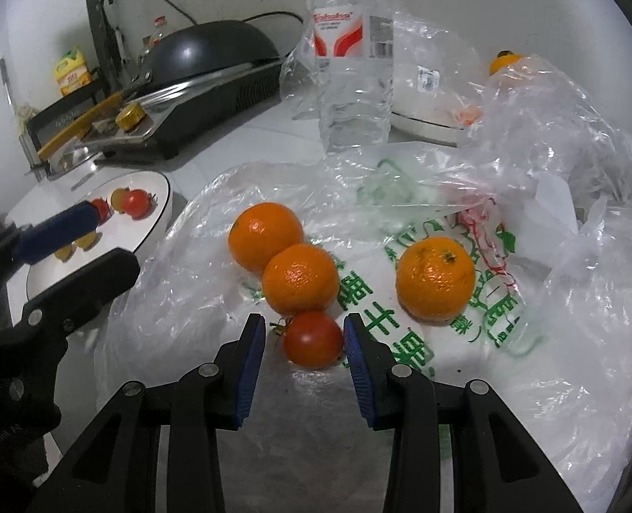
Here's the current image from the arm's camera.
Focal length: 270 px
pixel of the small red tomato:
(313,339)
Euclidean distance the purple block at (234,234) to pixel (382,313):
Not in view
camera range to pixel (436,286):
4.5 inches
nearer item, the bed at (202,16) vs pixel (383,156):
Bed not visible
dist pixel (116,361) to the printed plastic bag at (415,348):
6.8 inches
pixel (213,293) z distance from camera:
5.7 inches
